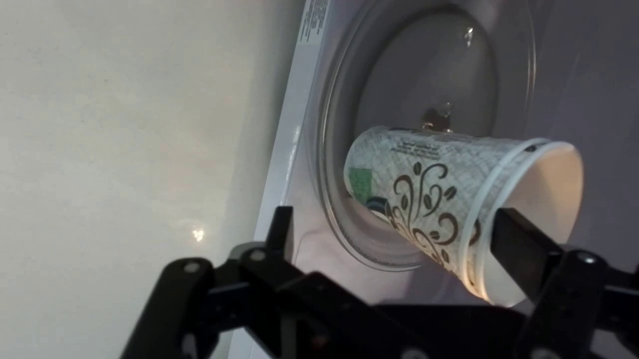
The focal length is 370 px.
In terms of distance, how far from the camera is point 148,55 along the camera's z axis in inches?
8.92

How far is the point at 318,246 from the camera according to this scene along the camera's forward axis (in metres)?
0.30

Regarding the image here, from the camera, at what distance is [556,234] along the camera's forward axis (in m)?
0.20

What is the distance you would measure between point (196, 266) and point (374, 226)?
226 mm

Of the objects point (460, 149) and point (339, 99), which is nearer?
point (460, 149)

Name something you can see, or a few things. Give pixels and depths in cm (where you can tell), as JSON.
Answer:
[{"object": "glass turntable", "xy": [429, 60]}, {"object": "cup", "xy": [424, 184], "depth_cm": 19.8}]

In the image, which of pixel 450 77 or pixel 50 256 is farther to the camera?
pixel 450 77

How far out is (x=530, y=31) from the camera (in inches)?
13.87

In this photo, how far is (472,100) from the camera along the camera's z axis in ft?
1.11

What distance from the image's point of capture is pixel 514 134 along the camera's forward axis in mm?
389

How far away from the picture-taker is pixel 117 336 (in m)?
0.27

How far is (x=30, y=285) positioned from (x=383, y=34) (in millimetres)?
284

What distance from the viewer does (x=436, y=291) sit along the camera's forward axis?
16.24 inches

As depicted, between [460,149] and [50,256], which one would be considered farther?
[50,256]

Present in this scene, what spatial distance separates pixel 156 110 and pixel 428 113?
210 millimetres

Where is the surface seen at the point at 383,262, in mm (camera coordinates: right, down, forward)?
(55, 75, 334)

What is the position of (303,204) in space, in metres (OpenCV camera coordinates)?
(-0.014, 0.018, 0.274)

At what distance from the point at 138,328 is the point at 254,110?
0.702 feet
